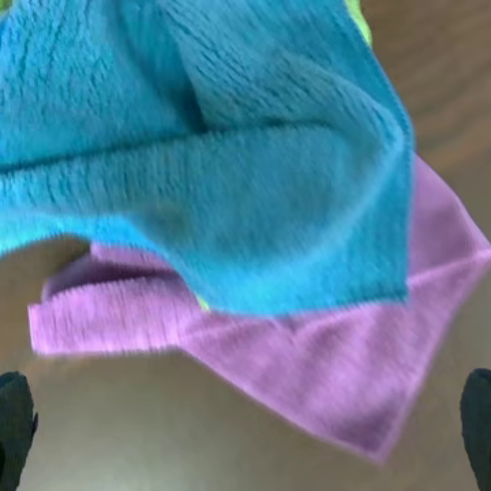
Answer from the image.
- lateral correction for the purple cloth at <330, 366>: Right.
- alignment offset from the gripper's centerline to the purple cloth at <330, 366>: Right 5 cm, down 10 cm.
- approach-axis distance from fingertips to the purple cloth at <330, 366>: 13 cm.
